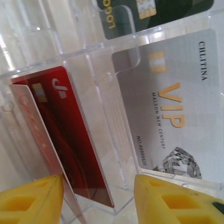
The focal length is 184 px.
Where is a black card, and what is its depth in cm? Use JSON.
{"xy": [158, 9], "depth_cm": 8.5}
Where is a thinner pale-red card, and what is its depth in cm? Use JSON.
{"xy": [35, 123], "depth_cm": 11.4}
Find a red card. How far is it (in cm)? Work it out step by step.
Pixel: (72, 140)
Endpoints: (37, 72), (113, 206)
Apparent span = √((113 − 37)² + (206 − 72)²) = 154 px
Real span ≈ 8.8 cm
Depth = focal length × real span / apparent span = 184 × 8.8 / 154 = 10.5 cm
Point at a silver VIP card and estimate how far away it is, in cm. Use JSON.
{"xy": [172, 107], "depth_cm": 10.2}
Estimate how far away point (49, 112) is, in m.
0.101
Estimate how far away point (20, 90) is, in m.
0.106
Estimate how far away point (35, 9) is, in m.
0.123
